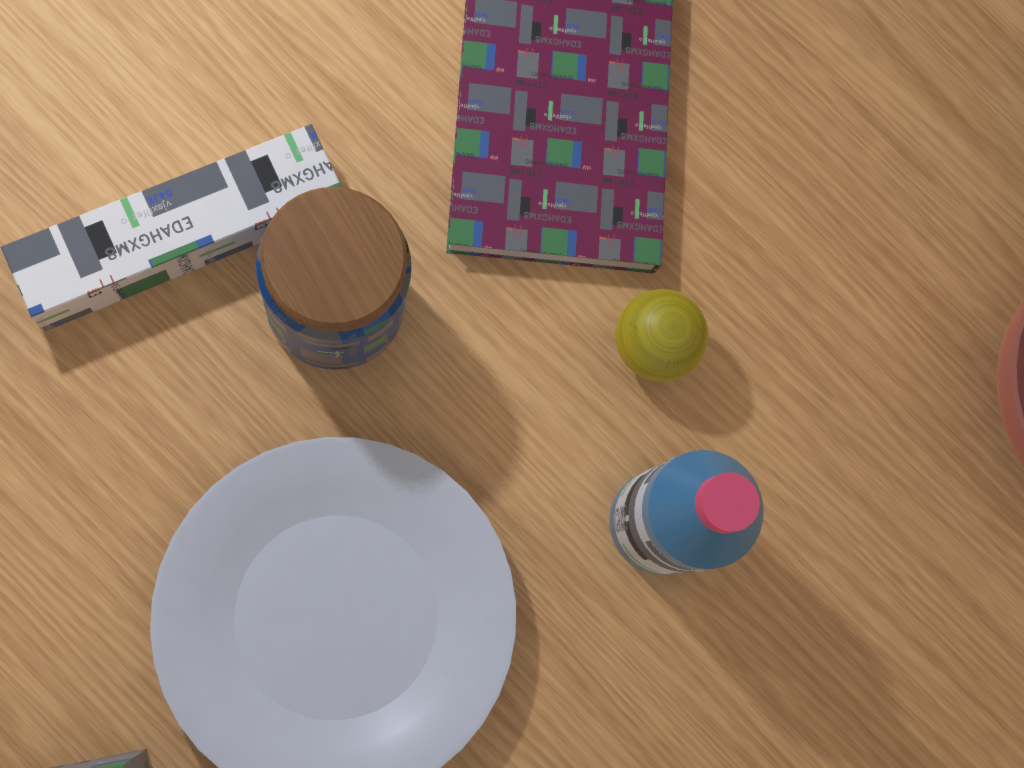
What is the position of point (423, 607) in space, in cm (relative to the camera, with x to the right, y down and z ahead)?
(-5.3, 13.3, 74.4)

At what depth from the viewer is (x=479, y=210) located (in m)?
0.78

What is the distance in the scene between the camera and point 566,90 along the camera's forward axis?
798 mm

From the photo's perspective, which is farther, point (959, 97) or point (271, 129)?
point (959, 97)

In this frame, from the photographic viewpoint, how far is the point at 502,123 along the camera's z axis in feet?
2.59

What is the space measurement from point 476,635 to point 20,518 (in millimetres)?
274

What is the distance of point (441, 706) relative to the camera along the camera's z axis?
28.62 inches

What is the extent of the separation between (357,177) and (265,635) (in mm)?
287

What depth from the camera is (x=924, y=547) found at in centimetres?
79.6

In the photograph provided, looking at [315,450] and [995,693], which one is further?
[995,693]

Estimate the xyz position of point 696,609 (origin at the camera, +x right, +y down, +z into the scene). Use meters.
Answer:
(0.113, 0.139, 0.770)

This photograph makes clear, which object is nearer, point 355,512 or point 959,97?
point 355,512

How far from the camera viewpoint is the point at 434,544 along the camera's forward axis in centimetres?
74.7

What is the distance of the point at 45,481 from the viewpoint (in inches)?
28.85

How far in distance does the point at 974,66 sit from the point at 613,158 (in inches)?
10.78

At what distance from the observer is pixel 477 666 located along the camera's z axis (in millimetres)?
730

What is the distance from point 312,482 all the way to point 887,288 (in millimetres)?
394
